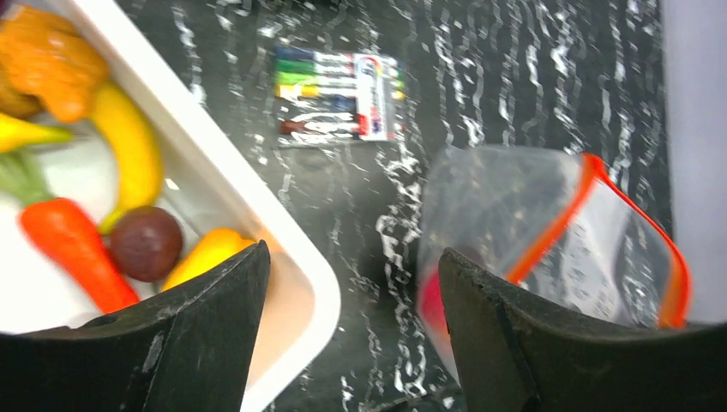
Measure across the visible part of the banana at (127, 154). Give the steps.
True span: about 9.6 cm
Edges: (121, 89), (132, 209)
Span in the image = sqrt((132 - 121)^2 + (209 - 89)^2) = 121 px
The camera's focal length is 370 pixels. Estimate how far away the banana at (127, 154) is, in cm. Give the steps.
Distance = focal length * true span / span in the image = 370 * 9.6 / 121 = 29.4 cm
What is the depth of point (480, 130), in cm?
46.6
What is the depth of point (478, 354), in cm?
10.0
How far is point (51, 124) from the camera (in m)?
0.298
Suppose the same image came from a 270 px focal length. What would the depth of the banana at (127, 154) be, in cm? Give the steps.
Distance = focal length * true span / span in the image = 270 * 9.6 / 121 = 21.4 cm
